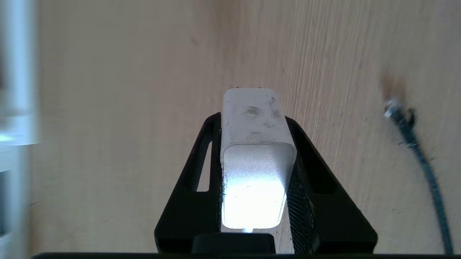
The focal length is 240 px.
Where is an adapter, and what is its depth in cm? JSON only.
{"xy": [256, 144], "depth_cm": 8.8}
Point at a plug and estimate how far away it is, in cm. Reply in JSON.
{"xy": [395, 109], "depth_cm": 18.9}
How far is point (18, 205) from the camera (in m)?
0.205
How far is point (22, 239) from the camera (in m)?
0.212
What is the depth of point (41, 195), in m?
0.205
